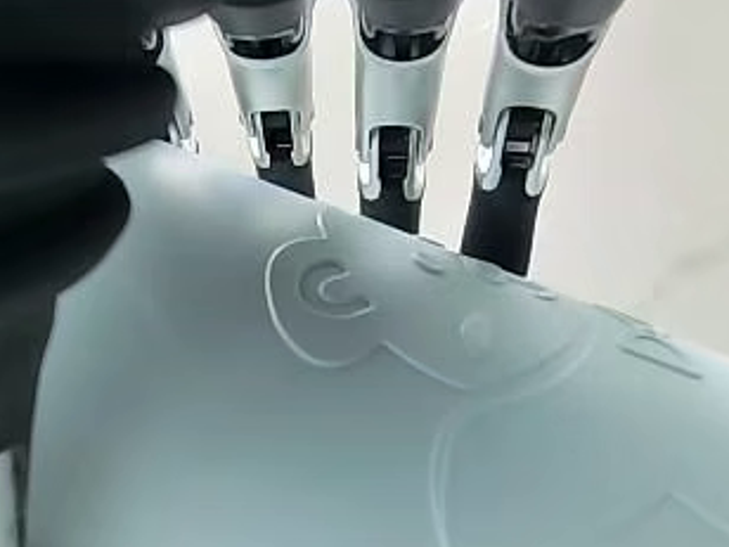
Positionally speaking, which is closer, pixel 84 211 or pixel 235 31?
pixel 84 211

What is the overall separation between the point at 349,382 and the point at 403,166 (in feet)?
0.31

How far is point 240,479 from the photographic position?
9.9 cm

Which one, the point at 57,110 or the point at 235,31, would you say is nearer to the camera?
the point at 57,110

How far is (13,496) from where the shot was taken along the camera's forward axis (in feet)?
0.26

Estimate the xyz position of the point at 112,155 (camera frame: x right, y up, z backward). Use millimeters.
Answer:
(-22, 10, -63)

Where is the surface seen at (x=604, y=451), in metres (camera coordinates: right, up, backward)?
(0.035, -0.026, -0.112)

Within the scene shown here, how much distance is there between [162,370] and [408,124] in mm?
94

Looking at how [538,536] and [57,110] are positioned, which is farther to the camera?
[538,536]

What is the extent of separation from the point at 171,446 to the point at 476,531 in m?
0.04

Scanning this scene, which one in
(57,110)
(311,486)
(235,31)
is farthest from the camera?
(235,31)

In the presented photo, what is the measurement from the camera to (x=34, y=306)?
0.208 ft

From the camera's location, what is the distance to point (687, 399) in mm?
122

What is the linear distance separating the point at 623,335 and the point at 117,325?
81 mm

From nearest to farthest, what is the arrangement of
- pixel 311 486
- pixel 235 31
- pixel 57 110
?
1. pixel 57 110
2. pixel 311 486
3. pixel 235 31

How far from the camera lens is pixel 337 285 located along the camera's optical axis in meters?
0.11

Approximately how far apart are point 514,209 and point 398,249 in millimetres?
69

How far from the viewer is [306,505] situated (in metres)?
0.10

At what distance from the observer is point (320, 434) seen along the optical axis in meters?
0.10

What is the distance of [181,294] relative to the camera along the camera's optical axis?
10.5 cm

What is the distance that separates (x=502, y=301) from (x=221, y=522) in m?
0.06

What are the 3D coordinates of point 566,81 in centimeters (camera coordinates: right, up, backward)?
(4.0, 3.8, -15.3)

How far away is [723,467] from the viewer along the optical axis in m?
0.12
